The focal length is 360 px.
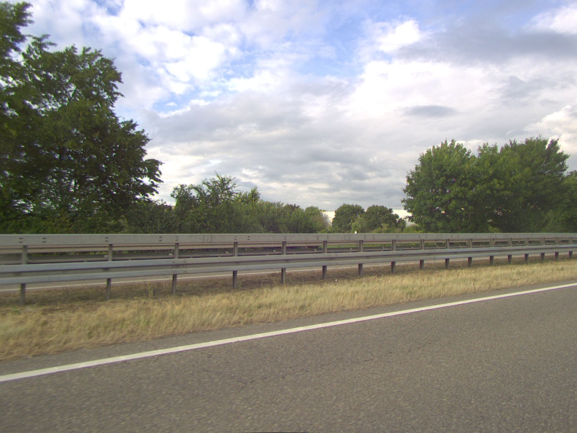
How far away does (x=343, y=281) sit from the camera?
26.0ft

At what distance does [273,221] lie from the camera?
34.1 meters

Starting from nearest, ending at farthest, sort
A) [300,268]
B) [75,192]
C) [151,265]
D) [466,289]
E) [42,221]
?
[151,265]
[466,289]
[300,268]
[42,221]
[75,192]

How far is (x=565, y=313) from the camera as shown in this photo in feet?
19.2

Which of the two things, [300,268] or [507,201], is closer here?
[300,268]

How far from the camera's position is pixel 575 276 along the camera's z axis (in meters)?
9.87

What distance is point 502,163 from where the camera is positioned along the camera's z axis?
32338 mm

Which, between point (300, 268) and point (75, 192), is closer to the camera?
point (300, 268)

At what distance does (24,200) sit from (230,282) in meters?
13.6

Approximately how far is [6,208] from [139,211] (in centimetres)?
557

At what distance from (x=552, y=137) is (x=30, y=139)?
151 feet

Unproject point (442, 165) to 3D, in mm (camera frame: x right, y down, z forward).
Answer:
(13883, -4407, 32464)

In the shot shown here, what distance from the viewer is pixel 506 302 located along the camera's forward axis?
21.7 feet

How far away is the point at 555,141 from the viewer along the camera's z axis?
3797 centimetres

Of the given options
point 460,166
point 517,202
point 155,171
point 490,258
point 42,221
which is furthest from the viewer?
point 517,202

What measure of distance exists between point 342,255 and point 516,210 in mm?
36548

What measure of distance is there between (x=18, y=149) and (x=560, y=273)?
21.2 meters

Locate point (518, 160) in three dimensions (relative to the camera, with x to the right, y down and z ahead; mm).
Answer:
(23433, -5441, 36811)

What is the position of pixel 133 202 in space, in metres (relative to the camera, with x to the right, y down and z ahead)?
(-8.10, -0.67, 18.42)

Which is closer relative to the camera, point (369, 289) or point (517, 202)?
point (369, 289)

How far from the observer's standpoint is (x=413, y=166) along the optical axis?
37550 mm

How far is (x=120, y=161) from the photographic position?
1689 centimetres

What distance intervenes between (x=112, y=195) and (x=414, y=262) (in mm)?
14746
